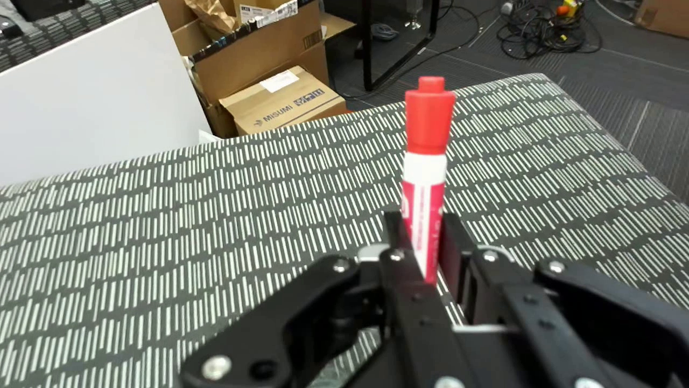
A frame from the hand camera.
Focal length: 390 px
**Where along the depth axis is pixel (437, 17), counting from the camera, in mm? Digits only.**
1768

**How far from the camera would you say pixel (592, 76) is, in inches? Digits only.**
56.8

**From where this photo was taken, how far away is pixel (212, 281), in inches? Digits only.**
13.6

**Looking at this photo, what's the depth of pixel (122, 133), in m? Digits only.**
0.898

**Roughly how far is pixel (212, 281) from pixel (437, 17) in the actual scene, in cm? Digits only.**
174.7

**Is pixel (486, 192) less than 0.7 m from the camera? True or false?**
true

